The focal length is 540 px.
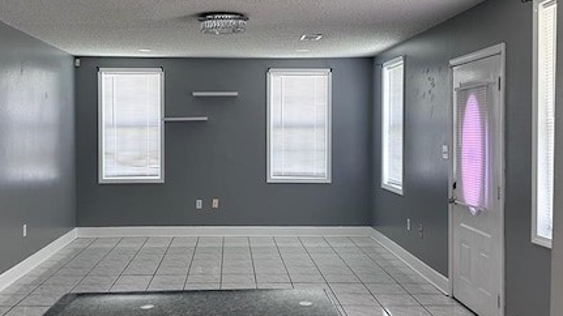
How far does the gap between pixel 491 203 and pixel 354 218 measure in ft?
12.1

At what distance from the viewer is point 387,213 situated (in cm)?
692

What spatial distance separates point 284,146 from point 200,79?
1516 millimetres

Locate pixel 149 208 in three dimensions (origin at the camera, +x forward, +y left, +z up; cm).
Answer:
(745, 185, -70)

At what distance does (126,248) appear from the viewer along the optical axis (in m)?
6.67

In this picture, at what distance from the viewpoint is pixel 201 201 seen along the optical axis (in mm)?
7550

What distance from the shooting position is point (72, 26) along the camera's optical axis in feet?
16.5

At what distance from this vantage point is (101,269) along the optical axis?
5.64 m

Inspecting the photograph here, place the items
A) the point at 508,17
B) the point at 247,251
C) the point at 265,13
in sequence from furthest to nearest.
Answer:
the point at 247,251
the point at 265,13
the point at 508,17

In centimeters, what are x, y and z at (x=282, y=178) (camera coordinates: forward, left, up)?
(765, -1, -28)

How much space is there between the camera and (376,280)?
5443 mm

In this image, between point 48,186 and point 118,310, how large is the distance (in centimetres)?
509

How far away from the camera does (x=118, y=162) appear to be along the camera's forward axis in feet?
24.3

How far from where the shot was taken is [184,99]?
7418mm

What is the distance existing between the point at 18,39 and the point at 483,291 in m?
4.77

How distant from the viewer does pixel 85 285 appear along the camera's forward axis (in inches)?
199

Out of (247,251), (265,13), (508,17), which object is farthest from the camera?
(247,251)

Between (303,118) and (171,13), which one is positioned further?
(303,118)

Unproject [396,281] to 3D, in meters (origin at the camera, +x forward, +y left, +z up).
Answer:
(5.41, -1.11, -1.20)

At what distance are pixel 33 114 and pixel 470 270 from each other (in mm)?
4521

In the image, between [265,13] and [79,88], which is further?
[79,88]

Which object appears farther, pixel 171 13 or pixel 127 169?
pixel 127 169

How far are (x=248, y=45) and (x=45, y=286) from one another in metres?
3.42
